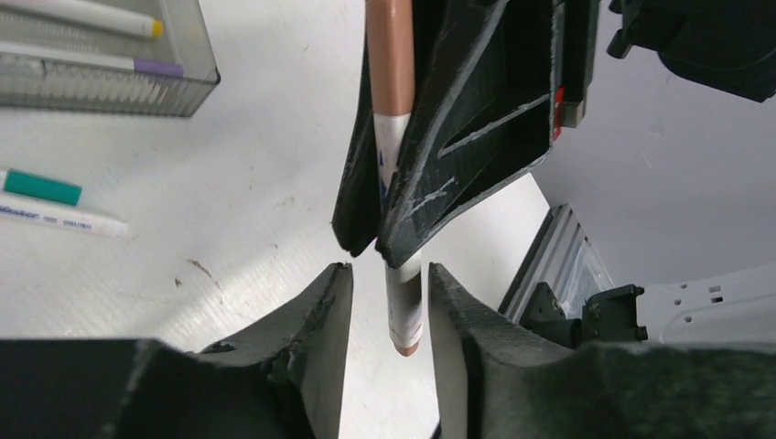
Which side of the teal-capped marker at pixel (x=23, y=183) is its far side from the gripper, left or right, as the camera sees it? Left
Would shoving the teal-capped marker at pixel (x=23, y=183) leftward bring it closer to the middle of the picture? No
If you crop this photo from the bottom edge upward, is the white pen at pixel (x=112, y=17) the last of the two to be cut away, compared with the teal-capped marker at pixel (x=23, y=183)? Yes
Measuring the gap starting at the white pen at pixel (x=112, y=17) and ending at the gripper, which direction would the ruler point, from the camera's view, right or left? Right
